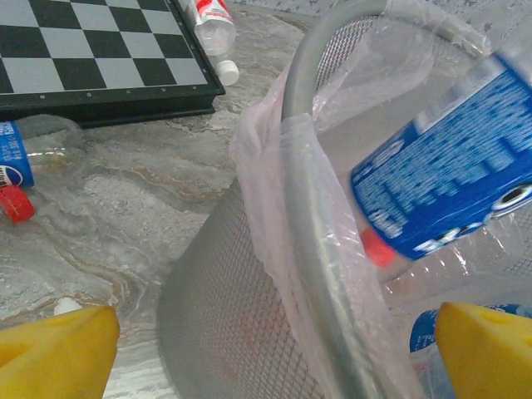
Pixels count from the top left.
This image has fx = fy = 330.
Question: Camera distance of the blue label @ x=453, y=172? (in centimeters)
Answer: 12.9 cm.

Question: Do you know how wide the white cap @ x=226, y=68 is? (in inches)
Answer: 1.1 in.

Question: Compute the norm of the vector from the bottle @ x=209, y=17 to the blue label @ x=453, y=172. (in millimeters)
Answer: 414 mm.

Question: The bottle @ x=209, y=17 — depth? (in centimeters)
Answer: 43.4 cm.

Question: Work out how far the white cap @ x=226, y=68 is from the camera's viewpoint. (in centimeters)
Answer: 43.3 cm.

